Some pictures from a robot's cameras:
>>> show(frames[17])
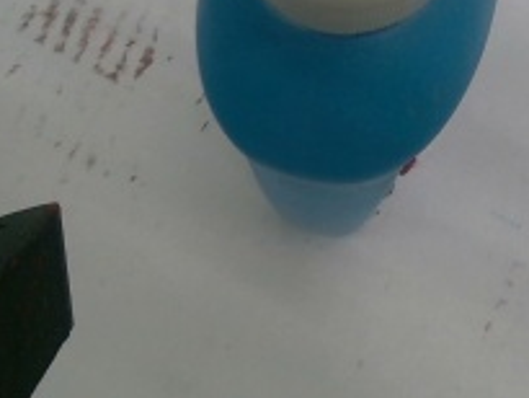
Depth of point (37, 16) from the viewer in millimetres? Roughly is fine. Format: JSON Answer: {"estimate_mm": 280}
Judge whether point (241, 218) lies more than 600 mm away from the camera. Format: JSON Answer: {"estimate": false}
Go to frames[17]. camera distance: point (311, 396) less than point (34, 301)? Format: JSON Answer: {"estimate": false}
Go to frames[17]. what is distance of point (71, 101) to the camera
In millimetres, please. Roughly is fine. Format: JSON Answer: {"estimate_mm": 274}
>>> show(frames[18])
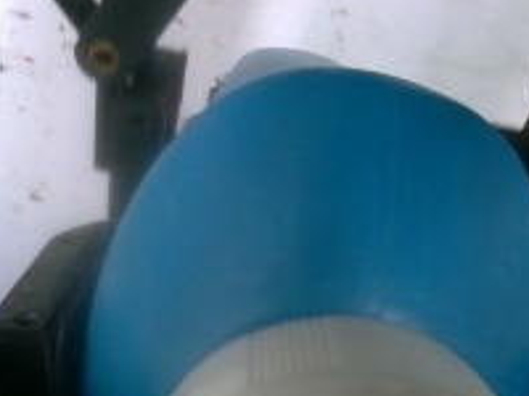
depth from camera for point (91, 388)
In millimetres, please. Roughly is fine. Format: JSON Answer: {"estimate_mm": 71}
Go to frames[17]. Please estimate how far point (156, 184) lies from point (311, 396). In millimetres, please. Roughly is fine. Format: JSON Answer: {"estimate_mm": 119}
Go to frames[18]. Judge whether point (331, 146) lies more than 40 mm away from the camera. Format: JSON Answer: {"estimate": true}
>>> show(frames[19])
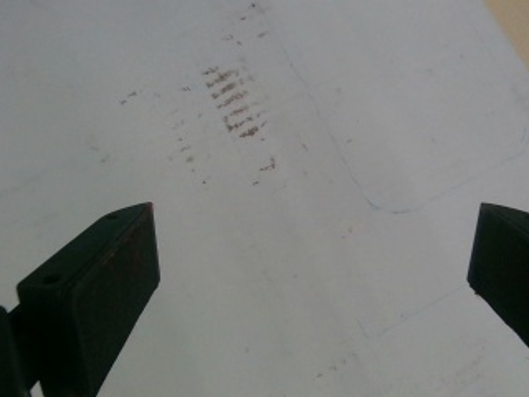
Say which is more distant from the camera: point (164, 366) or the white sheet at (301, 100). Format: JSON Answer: {"estimate": "white sheet at (301, 100)"}
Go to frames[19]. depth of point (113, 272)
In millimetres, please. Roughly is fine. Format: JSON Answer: {"estimate_mm": 75}
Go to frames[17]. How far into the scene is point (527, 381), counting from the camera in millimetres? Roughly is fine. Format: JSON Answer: {"estimate_mm": 237}
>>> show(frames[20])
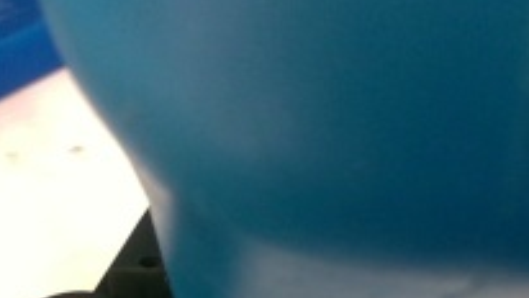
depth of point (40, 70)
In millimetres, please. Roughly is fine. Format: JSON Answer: {"estimate_mm": 408}
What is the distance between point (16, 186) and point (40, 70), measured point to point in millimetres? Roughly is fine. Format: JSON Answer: {"estimate_mm": 94}
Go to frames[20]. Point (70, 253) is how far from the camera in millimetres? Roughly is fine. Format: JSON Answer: {"estimate_mm": 325}
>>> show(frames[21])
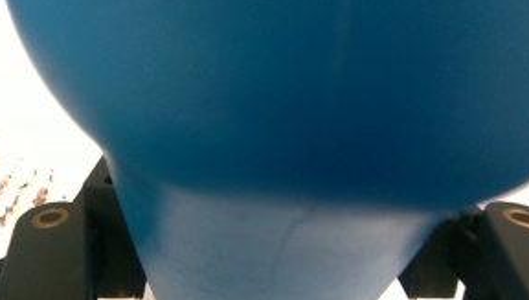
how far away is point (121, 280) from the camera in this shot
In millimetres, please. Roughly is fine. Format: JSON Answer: {"estimate_mm": 84}
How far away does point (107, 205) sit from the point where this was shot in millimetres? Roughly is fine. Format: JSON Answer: {"estimate_mm": 79}
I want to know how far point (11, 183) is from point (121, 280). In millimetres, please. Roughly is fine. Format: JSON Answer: {"estimate_mm": 134}
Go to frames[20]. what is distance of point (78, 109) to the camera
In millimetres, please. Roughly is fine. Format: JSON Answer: {"estimate_mm": 396}
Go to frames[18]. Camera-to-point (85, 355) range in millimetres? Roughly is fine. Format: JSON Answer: {"estimate_mm": 74}
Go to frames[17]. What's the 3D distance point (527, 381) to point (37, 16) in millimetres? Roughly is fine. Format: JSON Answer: {"estimate_mm": 285}
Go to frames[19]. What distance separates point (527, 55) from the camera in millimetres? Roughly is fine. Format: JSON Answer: {"estimate_mm": 348}
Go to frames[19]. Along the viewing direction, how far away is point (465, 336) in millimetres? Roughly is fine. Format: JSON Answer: {"estimate_mm": 274}
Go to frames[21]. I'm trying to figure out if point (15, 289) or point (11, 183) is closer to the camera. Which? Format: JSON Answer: {"estimate": "point (15, 289)"}
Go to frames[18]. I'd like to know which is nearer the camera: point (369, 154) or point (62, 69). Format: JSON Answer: {"estimate": "point (369, 154)"}
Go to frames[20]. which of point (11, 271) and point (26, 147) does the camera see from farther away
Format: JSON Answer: {"estimate": "point (26, 147)"}
